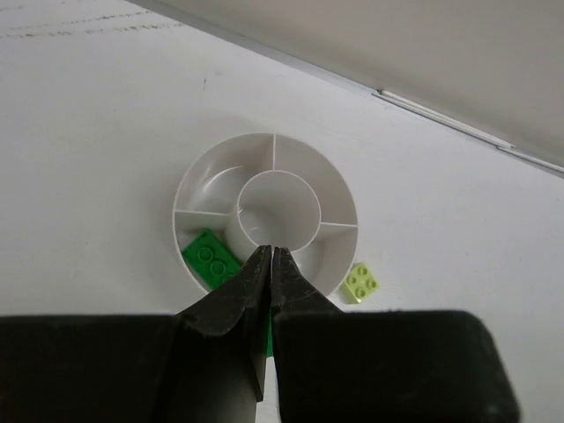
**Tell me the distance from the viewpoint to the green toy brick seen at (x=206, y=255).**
288 millimetres from the camera.

